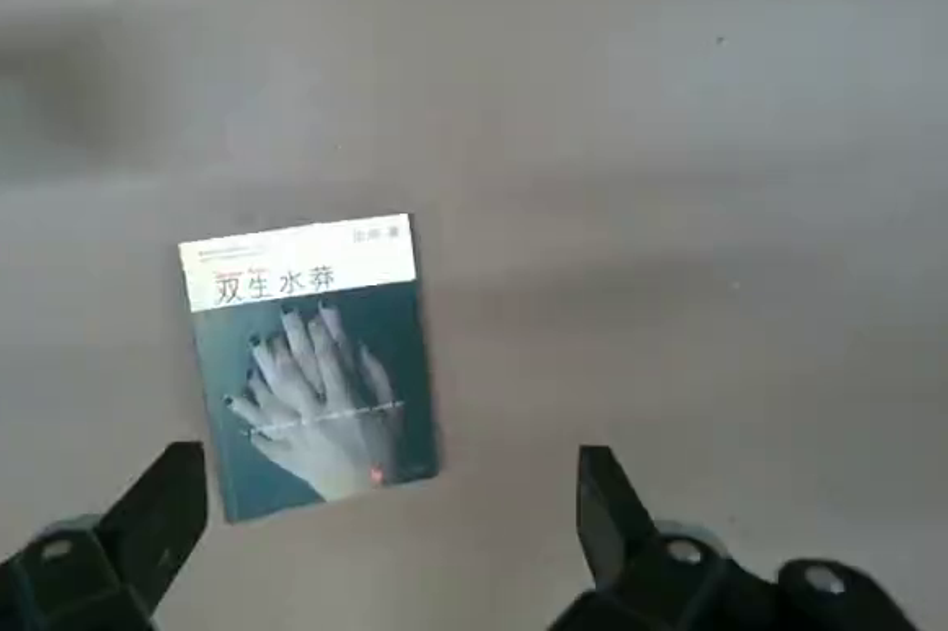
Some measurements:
[request] How far to the side of the end effector does the book @ (304, 312) lie?
A. left: 89 millimeters B. right: 89 millimeters
[reply] A. left: 89 millimeters
[request] Distance the end effector must still advance to draw even with the book @ (304, 312)?
A. 308 millimeters B. 203 millimeters C. 134 millimeters
[reply] A. 308 millimeters
